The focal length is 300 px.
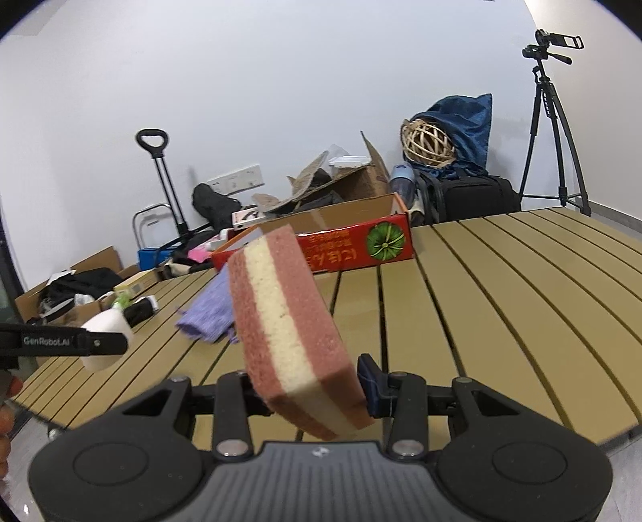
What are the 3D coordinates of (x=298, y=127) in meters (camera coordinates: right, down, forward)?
(-0.098, -0.657, 1.074)

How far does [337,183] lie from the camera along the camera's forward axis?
79.6 centimetres

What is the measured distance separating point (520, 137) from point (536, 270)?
104.7 centimetres

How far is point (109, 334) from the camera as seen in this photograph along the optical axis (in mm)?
176

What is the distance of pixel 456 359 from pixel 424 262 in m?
0.224

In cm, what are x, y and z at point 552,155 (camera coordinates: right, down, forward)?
(101.3, -59.4, 92.2)

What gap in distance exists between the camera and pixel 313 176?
2.863 ft

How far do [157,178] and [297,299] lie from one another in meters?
1.491

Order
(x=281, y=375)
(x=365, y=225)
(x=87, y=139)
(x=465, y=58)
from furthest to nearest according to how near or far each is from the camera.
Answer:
(x=87, y=139), (x=465, y=58), (x=365, y=225), (x=281, y=375)

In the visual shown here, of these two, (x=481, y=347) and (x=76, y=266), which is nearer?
(x=481, y=347)

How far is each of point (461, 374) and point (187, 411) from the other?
195mm

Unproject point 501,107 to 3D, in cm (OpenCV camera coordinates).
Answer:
(73.6, -75.1, 89.4)

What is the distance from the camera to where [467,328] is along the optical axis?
9.79 inches

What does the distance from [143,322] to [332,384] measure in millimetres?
542

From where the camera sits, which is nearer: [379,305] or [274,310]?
[274,310]

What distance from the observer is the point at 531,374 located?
6.86 inches

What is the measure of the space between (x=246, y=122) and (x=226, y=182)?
279mm

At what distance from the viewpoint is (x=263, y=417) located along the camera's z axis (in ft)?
0.691

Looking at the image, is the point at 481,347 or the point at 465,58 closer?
the point at 481,347

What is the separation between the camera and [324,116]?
104.1cm

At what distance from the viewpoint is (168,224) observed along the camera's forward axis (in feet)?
4.324

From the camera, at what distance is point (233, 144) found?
1.134 meters

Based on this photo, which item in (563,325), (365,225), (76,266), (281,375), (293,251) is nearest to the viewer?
(281,375)
